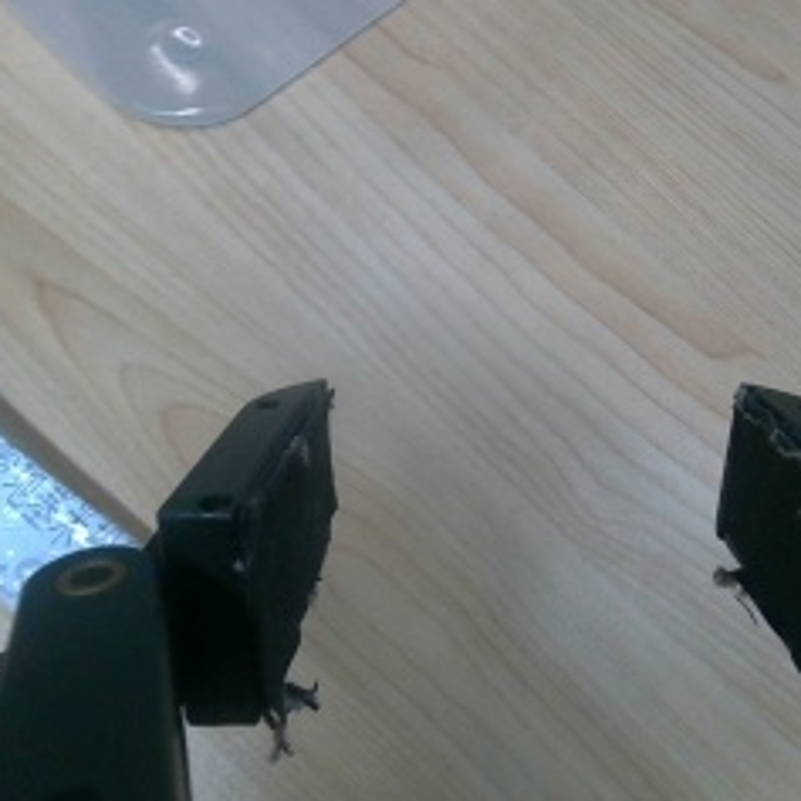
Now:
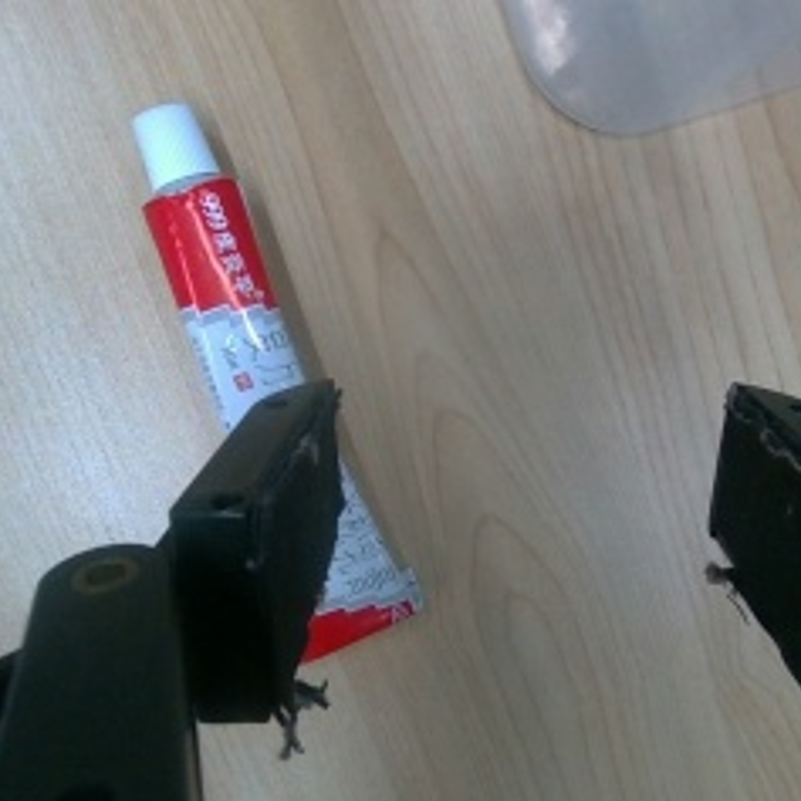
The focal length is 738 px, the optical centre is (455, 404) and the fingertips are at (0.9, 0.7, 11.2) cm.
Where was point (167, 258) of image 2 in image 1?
out of view
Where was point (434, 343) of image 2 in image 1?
[129, 354]
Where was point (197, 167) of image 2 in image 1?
out of view
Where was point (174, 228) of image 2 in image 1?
out of view
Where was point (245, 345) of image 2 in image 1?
out of view
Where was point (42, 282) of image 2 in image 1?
out of view
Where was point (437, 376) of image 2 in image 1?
[146, 381]
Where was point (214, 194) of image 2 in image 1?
out of view
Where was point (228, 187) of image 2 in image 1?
out of view
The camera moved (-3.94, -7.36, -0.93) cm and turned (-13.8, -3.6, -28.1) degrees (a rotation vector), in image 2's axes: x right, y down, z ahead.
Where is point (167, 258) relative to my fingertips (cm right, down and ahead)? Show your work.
In image 1: out of view, so can't triangulate
Depth ≈ 15.7 cm
Right of the camera = (x − centre x) × depth / focal length = (167 − 455) × 15.7 / 738 = -6.1 cm
Down from the camera = (y − centre y) × depth / focal length = (258 − 404) × 15.7 / 738 = -3.1 cm
From the fingertips = (right, down, depth) − fingertips = (-6.1, -3.1, 15.7) − (0.9, 0.7, 11.2) = (-7.0, -3.8, 4.5) cm
Is that point where the fingertips would close? no
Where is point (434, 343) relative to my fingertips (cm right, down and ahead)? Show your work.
In image 1: (129, 354)
Lens distortion: small
Corrected for the turn = (129, 354) rotated by (13.8, 3.6, 28.1) degrees = (269, 32)
Disparity in y = 32 − 343 = -311 px
Pixels from centre = 32 − 404 = -372 px
Depth = (focal length × move down − pixels from centre × move ahead) / disparity = (738 × (-7.36) − (-372) × (-0.93)) / (-311) = (-5431.68 − 345.96) / (-311) = -5777.64 / (-311) = 18.6 cm
Right of the camera = (x − centre x) × depth / focal length = (434 − 455) × 18.6 / 738 = -0.5 cm
Down from the camera = (y − centre y) × depth / focal length = (343 − 404) × 18.6 / 738 = -1.5 cm
From the fingertips = (right, down, depth) − fingertips = (-0.5, -1.5, 18.6) − (0.9, 0.7, 11.2) = (-1.4, -2.2, 7.4) cm
Is that point where the fingertips would close? no
